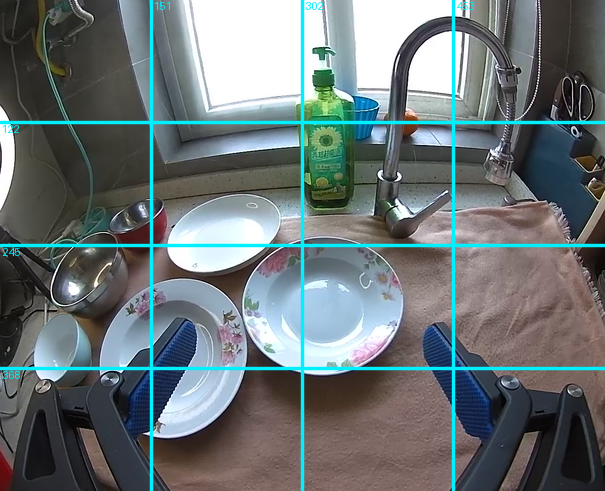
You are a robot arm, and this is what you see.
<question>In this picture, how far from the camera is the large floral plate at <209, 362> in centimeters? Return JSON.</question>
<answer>{"value_cm": 26.8}</answer>
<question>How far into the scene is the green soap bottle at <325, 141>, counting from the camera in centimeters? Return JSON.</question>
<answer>{"value_cm": 40.0}</answer>
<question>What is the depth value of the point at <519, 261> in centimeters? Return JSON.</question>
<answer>{"value_cm": 32.5}</answer>
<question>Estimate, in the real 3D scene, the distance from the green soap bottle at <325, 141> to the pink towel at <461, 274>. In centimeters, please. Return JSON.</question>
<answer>{"value_cm": 27.9}</answer>
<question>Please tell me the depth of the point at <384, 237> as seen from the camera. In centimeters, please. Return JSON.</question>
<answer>{"value_cm": 38.6}</answer>
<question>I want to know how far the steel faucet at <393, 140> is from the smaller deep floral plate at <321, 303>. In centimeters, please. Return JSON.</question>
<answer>{"value_cm": 23.1}</answer>
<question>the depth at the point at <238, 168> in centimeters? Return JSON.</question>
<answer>{"value_cm": 54.1}</answer>
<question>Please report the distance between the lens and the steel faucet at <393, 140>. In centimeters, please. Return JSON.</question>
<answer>{"value_cm": 33.4}</answer>
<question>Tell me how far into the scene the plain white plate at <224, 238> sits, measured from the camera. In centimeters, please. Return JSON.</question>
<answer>{"value_cm": 41.9}</answer>
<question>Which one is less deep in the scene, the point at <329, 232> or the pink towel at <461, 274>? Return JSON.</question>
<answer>{"value": "pink towel at <461, 274>"}</answer>
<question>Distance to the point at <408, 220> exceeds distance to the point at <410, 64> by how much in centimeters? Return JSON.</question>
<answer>{"value_cm": 10.2}</answer>
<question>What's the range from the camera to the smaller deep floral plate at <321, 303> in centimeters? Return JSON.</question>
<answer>{"value_cm": 32.1}</answer>
